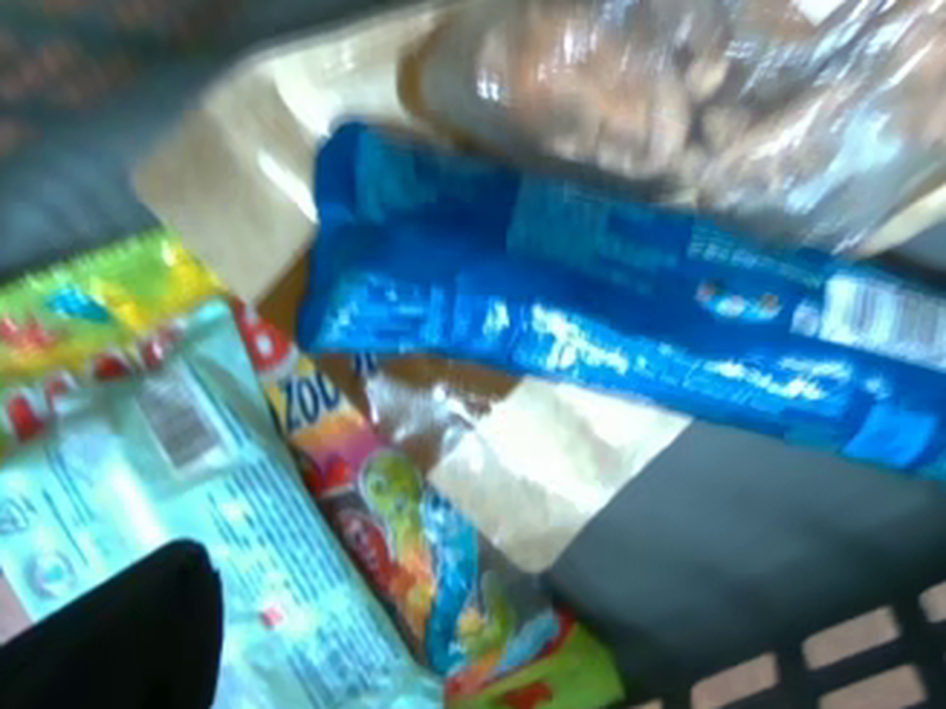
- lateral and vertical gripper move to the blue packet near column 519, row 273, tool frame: left 2.0 centimeters; down 3.1 centimeters
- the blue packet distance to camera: 23.1 centimeters
